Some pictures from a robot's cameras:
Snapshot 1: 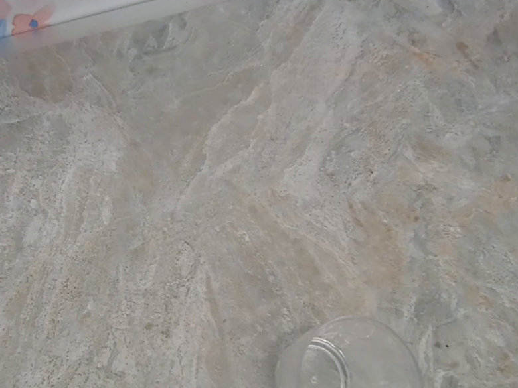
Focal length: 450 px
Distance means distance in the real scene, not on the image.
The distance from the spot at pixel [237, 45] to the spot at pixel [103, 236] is 19.6 cm.
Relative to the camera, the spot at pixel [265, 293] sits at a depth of 33.9 cm.
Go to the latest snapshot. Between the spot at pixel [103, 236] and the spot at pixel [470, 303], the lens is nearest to the spot at pixel [103, 236].
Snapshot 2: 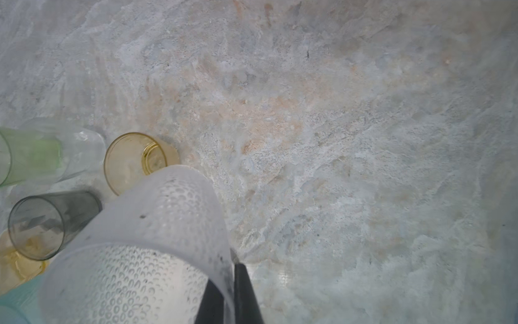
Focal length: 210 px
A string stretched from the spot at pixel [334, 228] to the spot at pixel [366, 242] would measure 4.8 cm.
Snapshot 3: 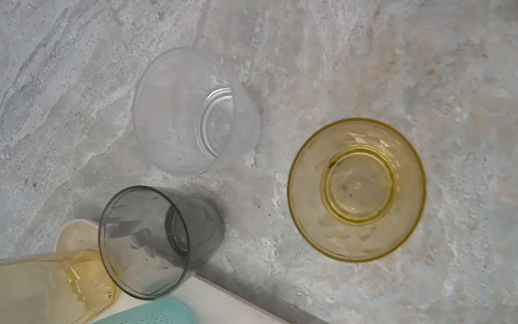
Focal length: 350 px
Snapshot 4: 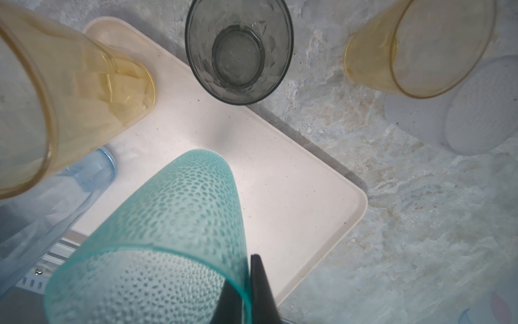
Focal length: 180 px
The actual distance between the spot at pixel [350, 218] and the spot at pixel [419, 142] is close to 13.3 cm.
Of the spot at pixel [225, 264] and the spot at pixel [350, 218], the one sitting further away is the spot at pixel [350, 218].
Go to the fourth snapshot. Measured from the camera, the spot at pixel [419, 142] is 24.6 cm away.
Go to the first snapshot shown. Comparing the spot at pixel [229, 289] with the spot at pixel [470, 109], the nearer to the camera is the spot at pixel [229, 289].
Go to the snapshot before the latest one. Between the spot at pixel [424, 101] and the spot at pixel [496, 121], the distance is 4.8 cm.
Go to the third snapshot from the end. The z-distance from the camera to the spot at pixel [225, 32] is 29.3 cm.
